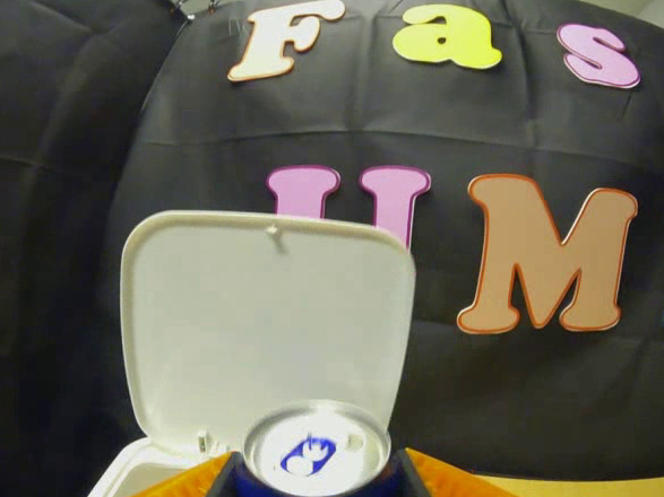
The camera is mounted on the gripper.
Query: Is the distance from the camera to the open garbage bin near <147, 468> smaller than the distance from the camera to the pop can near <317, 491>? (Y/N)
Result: N
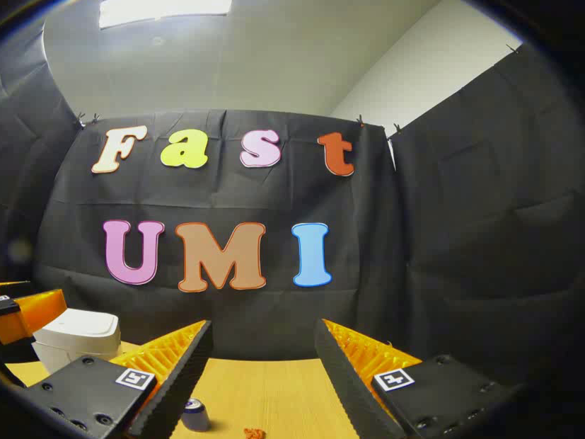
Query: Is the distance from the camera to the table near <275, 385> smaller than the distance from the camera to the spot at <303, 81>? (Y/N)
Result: Y
